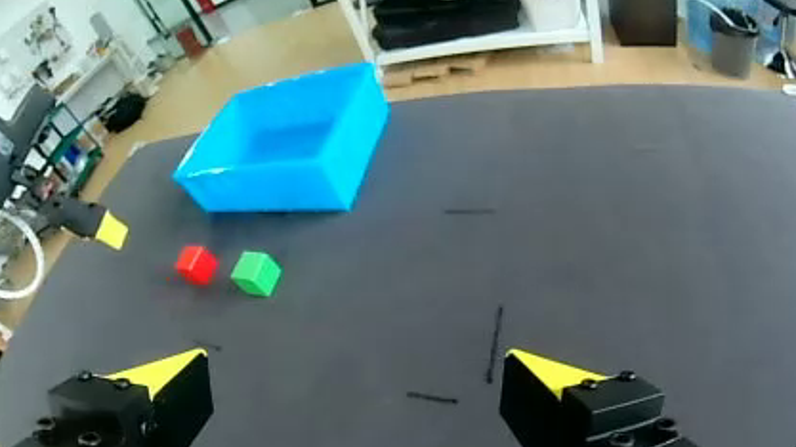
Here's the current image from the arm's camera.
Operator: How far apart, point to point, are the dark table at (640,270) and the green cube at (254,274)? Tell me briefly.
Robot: From the dark table at (640,270) to the green cube at (254,274) it is 0.322 m.
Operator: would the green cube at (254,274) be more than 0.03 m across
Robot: yes
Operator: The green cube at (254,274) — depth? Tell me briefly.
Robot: From the lens, the green cube at (254,274) is about 0.358 m away.
